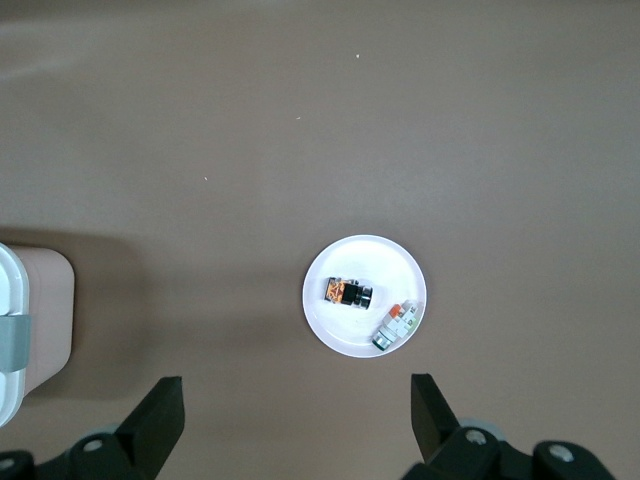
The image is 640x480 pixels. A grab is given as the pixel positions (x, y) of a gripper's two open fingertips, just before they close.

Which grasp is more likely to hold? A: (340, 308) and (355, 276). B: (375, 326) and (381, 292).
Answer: A

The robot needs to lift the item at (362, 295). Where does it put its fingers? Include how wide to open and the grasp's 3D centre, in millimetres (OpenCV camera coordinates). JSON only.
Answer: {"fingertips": [[345, 308], [350, 274]], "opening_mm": 53, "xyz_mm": [39, 75, 585]}

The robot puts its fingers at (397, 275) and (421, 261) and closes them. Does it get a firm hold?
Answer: Yes

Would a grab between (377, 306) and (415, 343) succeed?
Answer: Yes

